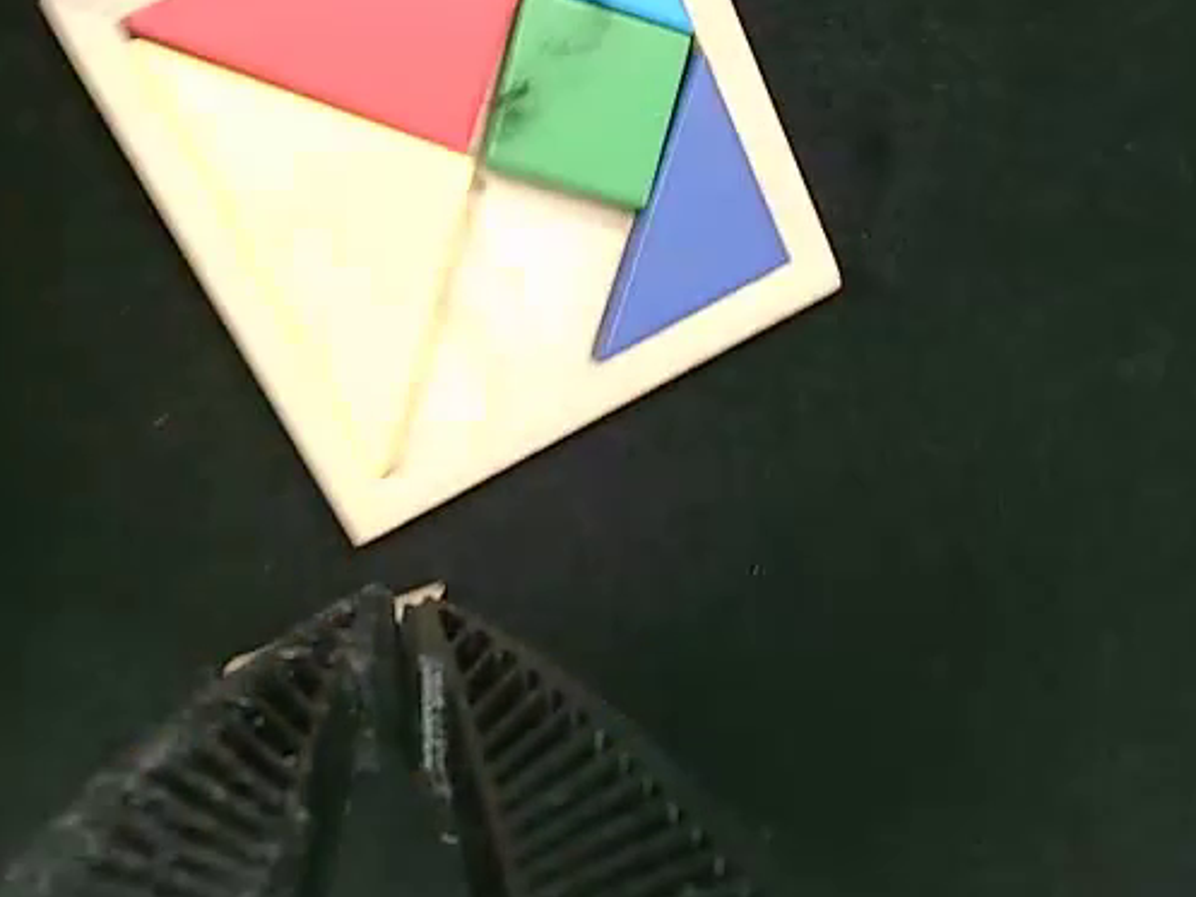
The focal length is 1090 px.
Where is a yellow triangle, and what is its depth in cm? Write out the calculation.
Location: (304, 258)
Endpoints: (249, 262), (460, 156)
Span in the image = √((460 − 249)² + (262 − 156)²) = 236 px
Physical span ≈ 4.9 cm
Depth = focal length × physical span ÷ span in the image = 1090 × 4.9 ÷ 236 = 22.6 cm
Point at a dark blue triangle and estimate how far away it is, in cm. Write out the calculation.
Location: (691, 224)
Endpoints: (650, 206), (785, 251)
Span in the image = √((785 − 650)² + (251 − 206)²) = 142 px
Physical span ≈ 3.3 cm
Depth = focal length × physical span ÷ span in the image = 1090 × 3.3 ÷ 142 = 25.3 cm
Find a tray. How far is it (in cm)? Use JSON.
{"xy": [776, 304], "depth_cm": 25.0}
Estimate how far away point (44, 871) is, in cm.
8.8
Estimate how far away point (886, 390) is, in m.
0.26
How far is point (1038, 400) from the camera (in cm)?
27.1
